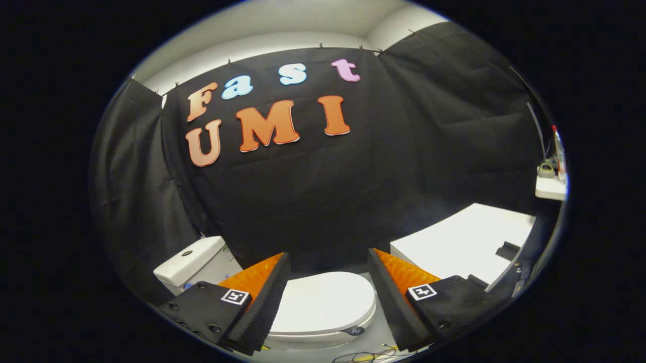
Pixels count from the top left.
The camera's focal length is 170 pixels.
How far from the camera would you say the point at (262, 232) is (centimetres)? Approximately 102.5 cm.
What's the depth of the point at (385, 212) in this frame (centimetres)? About 108.5 cm.
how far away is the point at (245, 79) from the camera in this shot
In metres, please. The camera is 0.876 m from the point at (245, 79).
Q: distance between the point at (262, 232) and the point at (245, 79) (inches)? Around 52.1 in.
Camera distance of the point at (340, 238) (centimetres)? Maybe 107.3 cm.
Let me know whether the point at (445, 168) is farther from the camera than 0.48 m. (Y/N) Y
